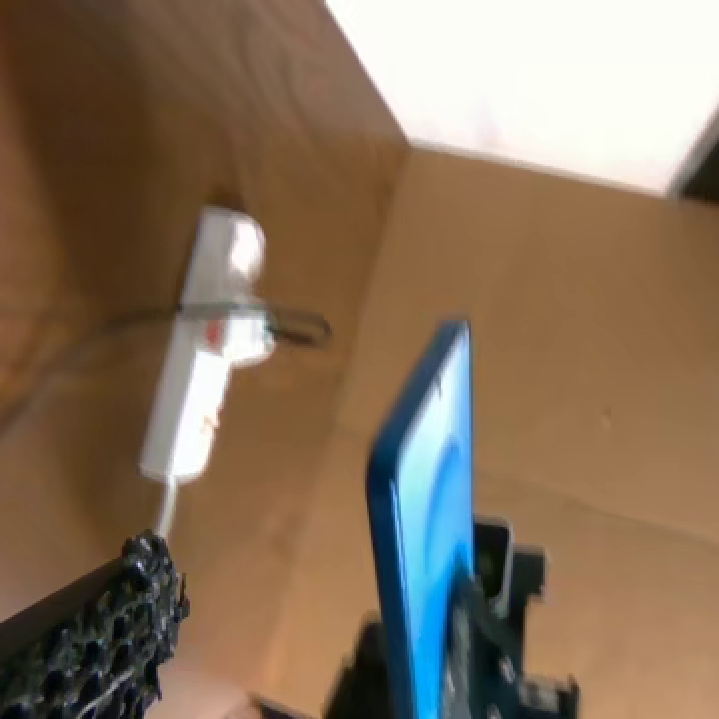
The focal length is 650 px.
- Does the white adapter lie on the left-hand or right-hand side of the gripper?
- left
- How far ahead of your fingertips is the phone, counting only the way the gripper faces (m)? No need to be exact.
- 0.07 m
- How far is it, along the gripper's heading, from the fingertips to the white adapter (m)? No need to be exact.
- 0.35 m
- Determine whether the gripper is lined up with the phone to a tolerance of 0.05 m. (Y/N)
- Y
